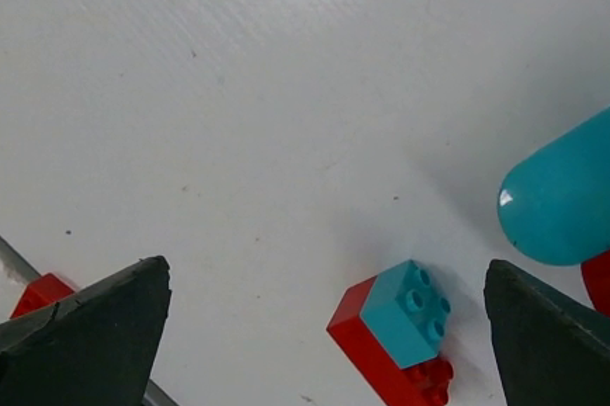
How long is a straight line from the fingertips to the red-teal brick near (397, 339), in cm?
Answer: Approximately 9.3 centimetres.
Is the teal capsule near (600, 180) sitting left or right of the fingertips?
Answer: Right, as far as I can tell.
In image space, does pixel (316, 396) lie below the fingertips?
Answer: Yes.
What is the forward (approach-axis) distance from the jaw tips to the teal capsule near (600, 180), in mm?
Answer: 33 millimetres or so.
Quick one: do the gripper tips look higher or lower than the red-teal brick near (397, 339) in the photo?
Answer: In the photo, the gripper tips appear higher than the red-teal brick near (397, 339).
